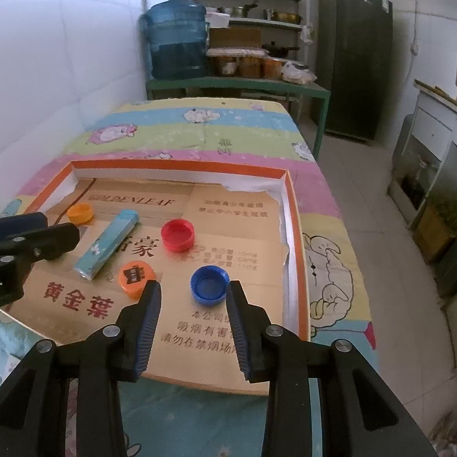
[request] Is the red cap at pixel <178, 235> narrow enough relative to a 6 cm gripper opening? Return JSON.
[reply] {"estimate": true}
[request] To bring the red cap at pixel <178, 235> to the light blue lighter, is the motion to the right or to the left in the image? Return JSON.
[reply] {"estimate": "left"}
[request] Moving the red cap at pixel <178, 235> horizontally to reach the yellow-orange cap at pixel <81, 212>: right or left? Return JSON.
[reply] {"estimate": "left"}
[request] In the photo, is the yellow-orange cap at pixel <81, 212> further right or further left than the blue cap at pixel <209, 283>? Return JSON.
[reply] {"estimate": "left"}
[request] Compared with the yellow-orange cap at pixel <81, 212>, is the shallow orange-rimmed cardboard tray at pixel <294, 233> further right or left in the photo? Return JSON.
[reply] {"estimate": "right"}
